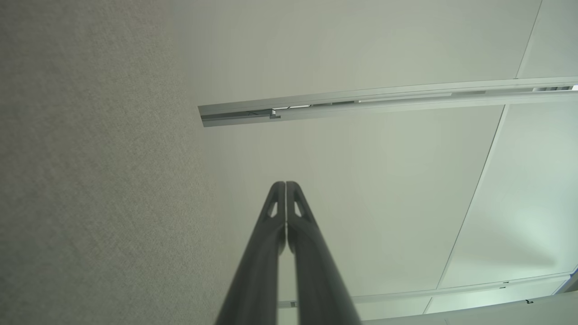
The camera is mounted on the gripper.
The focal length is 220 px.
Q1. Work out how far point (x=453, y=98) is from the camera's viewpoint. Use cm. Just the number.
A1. 67.8

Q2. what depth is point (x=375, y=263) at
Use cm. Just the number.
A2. 101.5

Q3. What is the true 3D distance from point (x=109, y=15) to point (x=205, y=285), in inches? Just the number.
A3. 12.9

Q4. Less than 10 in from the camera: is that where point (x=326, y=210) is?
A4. no

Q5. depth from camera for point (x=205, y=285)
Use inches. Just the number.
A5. 12.4

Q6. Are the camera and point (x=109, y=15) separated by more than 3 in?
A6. yes

